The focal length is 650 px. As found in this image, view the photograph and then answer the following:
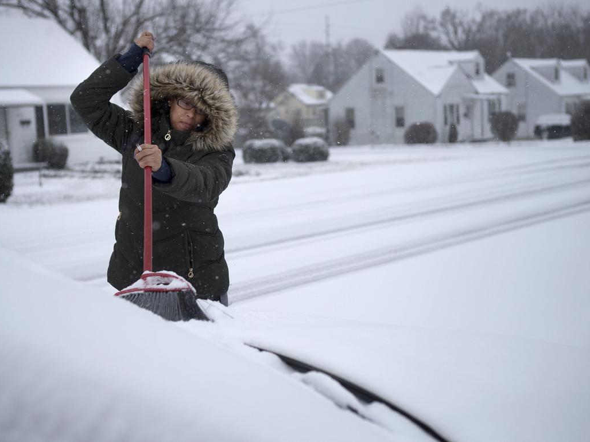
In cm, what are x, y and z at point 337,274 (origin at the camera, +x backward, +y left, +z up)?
(-673, -44, -56)

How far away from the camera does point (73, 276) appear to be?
259 inches

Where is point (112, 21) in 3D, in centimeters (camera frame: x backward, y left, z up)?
(-2737, 771, 842)

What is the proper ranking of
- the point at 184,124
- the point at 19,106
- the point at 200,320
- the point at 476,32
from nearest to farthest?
the point at 200,320 → the point at 184,124 → the point at 19,106 → the point at 476,32

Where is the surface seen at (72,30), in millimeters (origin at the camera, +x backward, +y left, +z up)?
(-28519, 9783, 8407)

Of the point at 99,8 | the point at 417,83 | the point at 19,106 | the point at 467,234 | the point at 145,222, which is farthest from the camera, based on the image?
the point at 417,83

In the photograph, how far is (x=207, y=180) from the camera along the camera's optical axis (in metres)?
2.83

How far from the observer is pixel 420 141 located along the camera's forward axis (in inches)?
1423

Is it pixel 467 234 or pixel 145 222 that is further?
pixel 467 234

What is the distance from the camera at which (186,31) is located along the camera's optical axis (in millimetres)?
25282

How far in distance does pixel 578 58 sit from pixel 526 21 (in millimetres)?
15084

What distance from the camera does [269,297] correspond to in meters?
5.90

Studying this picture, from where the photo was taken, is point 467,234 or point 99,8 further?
point 99,8

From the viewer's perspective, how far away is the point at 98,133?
311 cm

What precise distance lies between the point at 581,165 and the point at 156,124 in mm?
18025

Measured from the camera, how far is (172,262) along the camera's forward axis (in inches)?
121

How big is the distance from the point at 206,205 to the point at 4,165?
11.7 metres

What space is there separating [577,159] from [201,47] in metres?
14.1

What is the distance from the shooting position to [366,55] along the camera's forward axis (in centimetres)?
5059

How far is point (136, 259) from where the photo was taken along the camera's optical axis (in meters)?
3.09

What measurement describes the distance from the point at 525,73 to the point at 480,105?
7822 mm

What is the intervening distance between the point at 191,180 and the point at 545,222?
800 cm

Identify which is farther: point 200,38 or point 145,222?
point 200,38
